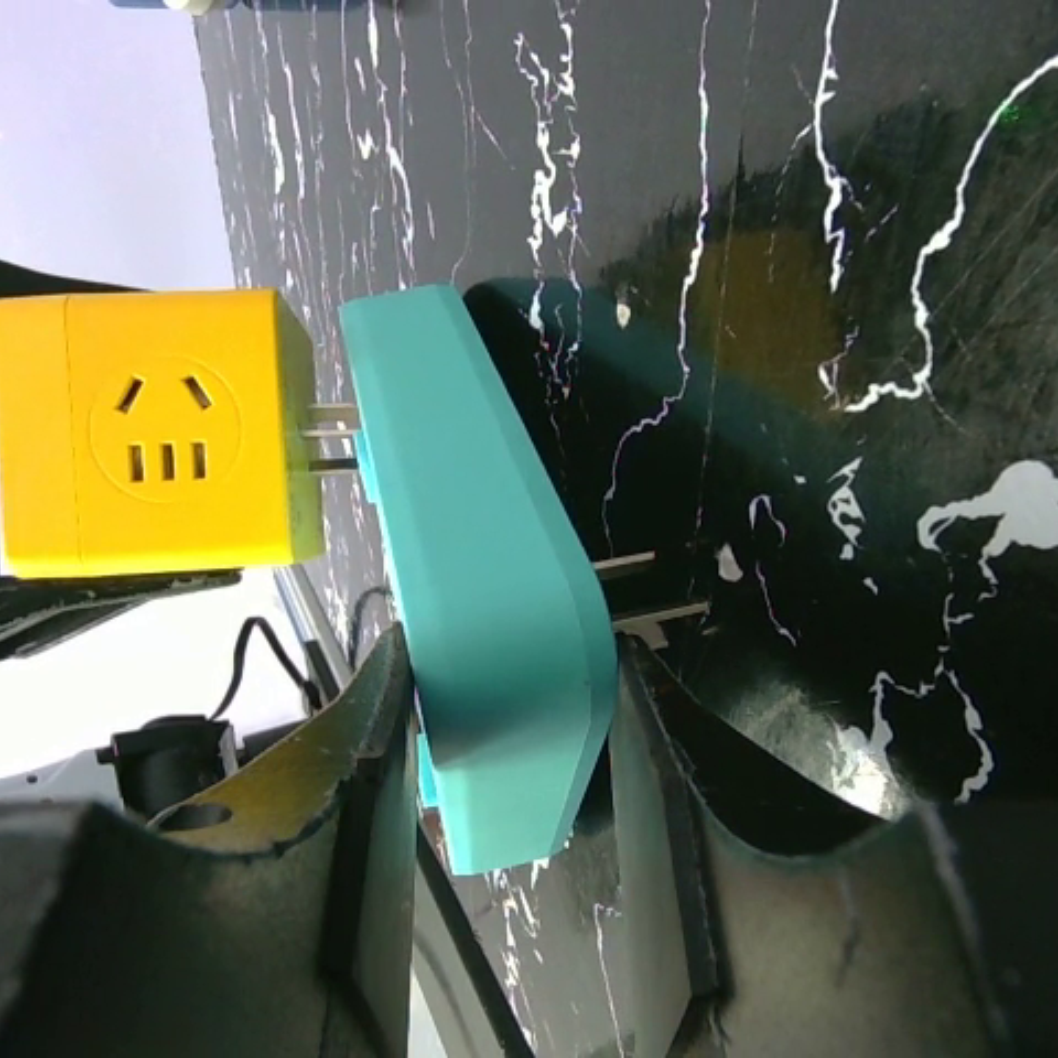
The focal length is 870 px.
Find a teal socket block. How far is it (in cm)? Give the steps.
Pixel: (497, 594)
Edge pixels: (392, 592), (582, 551)
Size in the image = sqrt((582 - 392)**2 + (592 - 551)**2) = 194 px
Physical size ~ 3.0 cm
Depth = focal length * physical size / size in the image = 870 * 3.0 / 194 = 13.5 cm
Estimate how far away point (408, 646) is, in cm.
12.8
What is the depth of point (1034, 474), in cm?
8.7
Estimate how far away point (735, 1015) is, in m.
0.069
